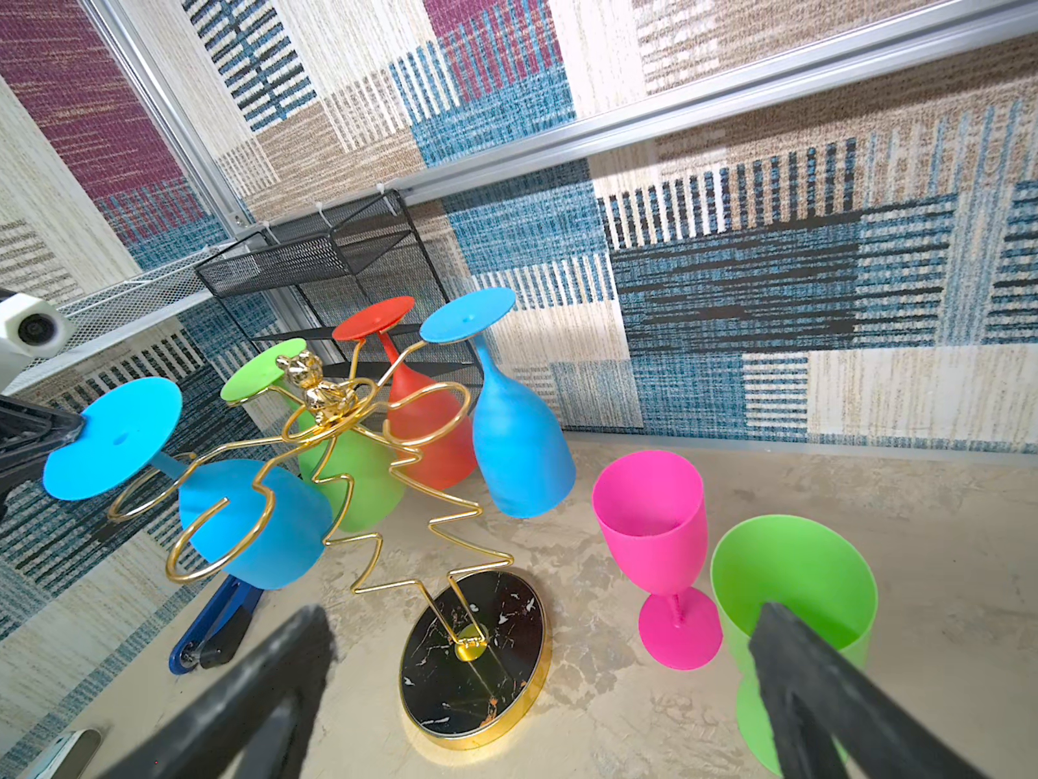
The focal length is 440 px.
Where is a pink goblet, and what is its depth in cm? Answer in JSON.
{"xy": [650, 488], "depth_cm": 37.2}
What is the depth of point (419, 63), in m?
0.491
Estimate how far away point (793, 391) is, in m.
0.535
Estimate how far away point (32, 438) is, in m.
0.248
